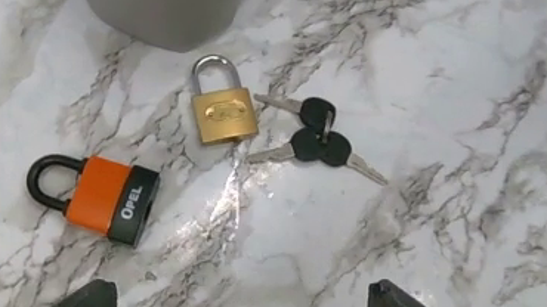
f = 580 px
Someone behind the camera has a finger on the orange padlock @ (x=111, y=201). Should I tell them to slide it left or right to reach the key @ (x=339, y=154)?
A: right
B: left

A

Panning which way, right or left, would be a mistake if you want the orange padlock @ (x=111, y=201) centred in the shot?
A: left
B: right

B

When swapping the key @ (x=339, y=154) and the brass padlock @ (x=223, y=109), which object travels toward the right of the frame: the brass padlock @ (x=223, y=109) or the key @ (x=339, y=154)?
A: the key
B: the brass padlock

B

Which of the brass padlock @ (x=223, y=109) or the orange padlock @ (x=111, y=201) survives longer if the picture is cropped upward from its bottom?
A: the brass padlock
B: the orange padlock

A

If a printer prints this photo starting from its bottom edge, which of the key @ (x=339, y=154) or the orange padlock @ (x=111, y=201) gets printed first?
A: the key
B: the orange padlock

B

